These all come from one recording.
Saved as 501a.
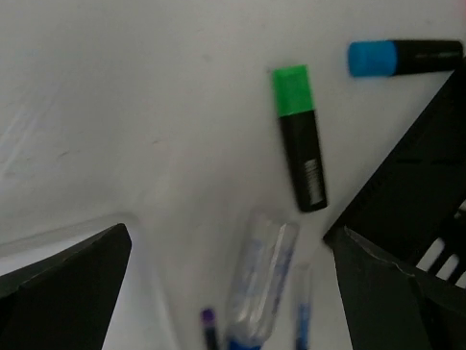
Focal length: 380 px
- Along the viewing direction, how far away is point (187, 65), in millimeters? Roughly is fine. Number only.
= 255
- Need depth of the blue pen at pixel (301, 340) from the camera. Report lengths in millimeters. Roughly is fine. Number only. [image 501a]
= 280
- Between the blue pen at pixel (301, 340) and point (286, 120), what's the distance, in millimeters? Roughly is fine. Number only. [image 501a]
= 166
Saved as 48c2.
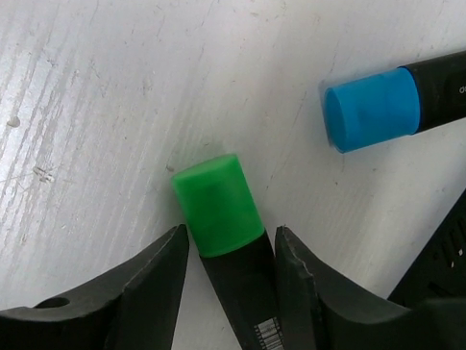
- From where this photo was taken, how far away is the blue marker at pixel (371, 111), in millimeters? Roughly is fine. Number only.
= 137
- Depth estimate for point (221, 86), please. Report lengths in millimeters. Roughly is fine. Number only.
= 143
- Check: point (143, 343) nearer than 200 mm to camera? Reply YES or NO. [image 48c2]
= YES
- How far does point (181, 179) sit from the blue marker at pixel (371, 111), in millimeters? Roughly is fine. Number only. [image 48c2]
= 73
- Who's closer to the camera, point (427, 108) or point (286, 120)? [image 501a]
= point (286, 120)
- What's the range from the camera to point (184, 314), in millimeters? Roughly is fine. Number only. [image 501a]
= 262
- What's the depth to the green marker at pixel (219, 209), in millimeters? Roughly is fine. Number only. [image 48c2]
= 133
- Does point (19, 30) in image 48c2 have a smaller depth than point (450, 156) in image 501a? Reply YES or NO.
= YES
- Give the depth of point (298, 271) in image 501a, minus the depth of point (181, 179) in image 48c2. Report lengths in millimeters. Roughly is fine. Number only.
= 151
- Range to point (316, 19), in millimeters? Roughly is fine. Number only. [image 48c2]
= 145
